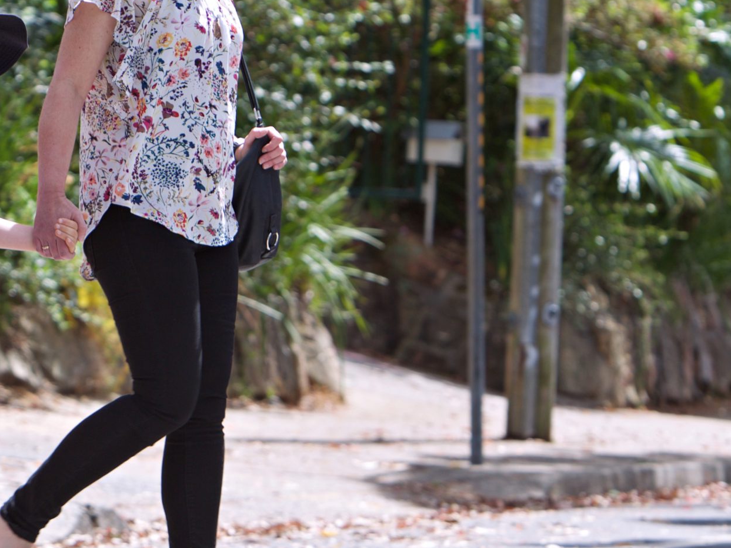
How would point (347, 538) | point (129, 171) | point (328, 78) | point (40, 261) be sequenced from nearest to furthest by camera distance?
point (129, 171) → point (347, 538) → point (40, 261) → point (328, 78)

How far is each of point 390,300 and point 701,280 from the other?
2939 mm

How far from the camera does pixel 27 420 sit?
1792 cm

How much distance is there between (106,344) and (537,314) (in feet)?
7.85

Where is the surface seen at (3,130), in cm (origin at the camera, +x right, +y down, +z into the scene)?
(-194, -77, 1901)

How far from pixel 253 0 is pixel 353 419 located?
2.62m

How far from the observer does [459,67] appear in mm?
26738

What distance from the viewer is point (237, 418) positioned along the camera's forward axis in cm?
2017

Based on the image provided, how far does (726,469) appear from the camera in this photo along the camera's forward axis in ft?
61.2

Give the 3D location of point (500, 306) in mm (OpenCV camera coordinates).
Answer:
(1030, 244, 27123)

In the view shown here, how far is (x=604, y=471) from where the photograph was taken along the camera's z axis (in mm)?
17285

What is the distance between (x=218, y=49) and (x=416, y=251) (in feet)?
62.9

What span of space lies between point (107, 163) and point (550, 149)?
419 inches

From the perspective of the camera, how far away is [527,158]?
19013 millimetres

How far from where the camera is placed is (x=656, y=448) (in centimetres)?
2007

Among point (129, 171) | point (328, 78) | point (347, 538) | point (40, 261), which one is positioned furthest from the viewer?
point (328, 78)

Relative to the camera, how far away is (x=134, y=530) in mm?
13412

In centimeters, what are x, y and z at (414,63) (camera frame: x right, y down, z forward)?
(36, -155, 2618)

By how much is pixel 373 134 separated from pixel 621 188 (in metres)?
2.09

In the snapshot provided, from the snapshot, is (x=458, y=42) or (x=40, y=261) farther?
(x=458, y=42)

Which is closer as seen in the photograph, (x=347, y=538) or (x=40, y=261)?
(x=347, y=538)

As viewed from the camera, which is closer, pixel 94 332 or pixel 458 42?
pixel 94 332

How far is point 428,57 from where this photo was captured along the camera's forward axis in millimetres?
24917
